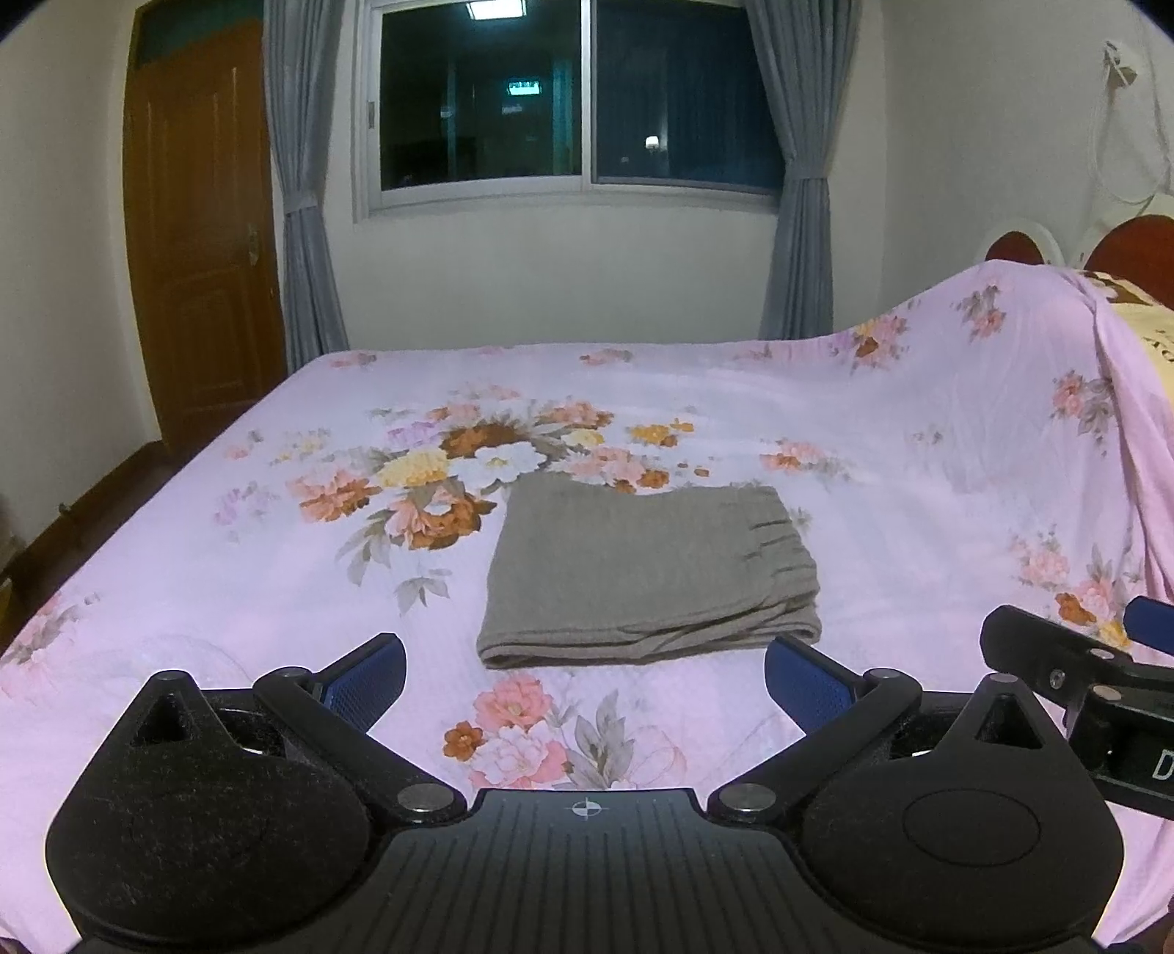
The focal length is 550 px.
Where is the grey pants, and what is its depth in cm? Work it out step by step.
Position in the image: (645, 576)
Opposite edges: (488, 572), (815, 561)
Size in the image = sqrt((815 - 488)**2 + (572 - 561)**2) = 327 px
True size ~ 29.9 cm
Depth = focal length * true size / size in the image = 550 * 29.9 / 327 = 50.3 cm
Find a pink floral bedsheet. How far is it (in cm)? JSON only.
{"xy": [220, 587], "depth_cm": 50.3}
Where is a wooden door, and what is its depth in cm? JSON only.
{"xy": [198, 243], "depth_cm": 171.7}
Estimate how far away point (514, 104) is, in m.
1.67
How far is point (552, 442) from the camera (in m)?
0.82
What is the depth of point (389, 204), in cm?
180.5
